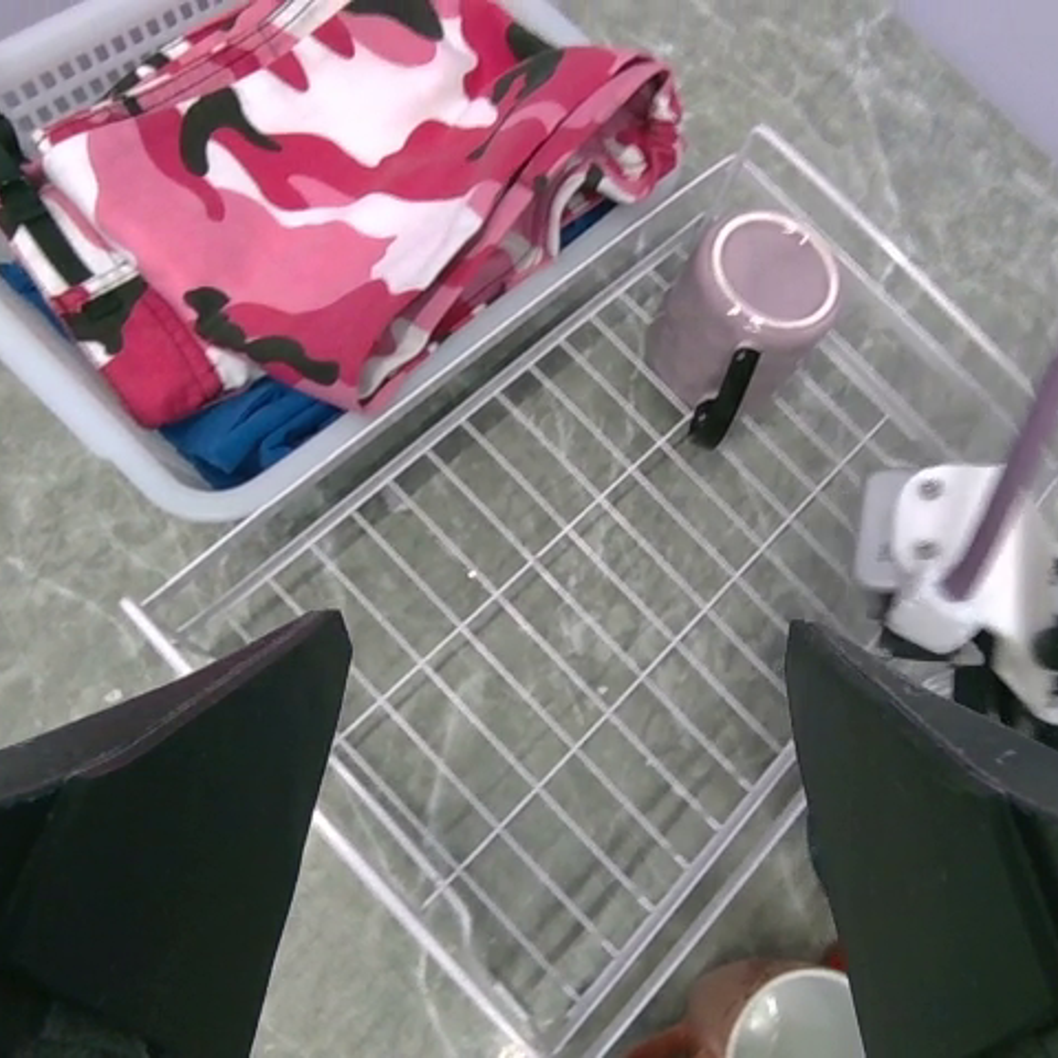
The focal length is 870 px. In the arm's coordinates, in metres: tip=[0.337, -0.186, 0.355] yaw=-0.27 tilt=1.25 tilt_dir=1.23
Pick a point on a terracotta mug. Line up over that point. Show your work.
Terracotta mug: pixel (774, 1008)
Going straight down, the gripper lands at: (460, 783)
Offset right in the picture: about 0.136 m
Offset up in the picture: about -0.097 m
Picture right, in the arm's axes = (cos(yaw), sin(yaw)) = (cos(-0.27), sin(-0.27)) = (0.964, -0.267)
Picture up, in the arm's axes = (-sin(yaw), cos(yaw)) = (0.267, 0.964)
Move = offset right * picture right + offset up * picture up = 0.136 * (0.964, -0.267) + (-0.097) * (0.267, 0.964) = (0.105, -0.130) m
Target = tip + move = (0.337, -0.186) + (0.105, -0.130) = (0.442, -0.316) m
Length of the move = sqrt(0.105^2 + (-0.130)^2) = 0.167 m
Lined up before the move (within 0.02 m)? 0.167 >= 0.02, so no
